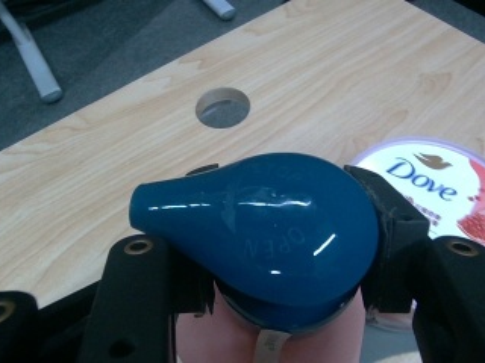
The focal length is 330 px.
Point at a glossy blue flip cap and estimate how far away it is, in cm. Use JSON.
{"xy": [269, 218], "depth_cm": 7.4}
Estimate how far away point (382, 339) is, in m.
0.198
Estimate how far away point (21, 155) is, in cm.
28.5
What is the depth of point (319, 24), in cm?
35.2
